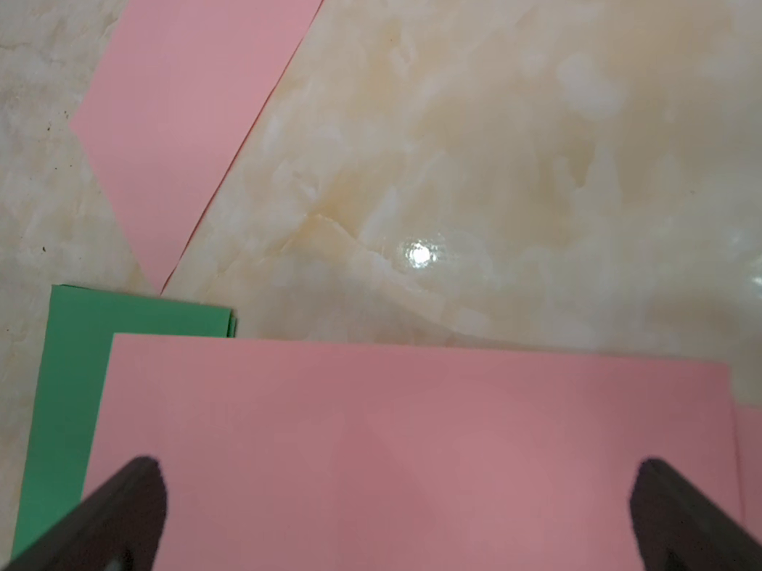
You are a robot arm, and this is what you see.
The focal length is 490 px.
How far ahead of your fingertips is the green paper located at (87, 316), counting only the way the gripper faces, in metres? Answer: approximately 0.183 m
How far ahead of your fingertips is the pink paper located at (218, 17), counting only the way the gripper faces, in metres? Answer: approximately 0.241 m
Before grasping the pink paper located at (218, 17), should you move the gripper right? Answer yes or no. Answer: no
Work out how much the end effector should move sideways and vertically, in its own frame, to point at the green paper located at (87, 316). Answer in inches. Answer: 7.8 in to the left; 4.0 in down
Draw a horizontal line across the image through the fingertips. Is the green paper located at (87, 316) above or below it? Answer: above
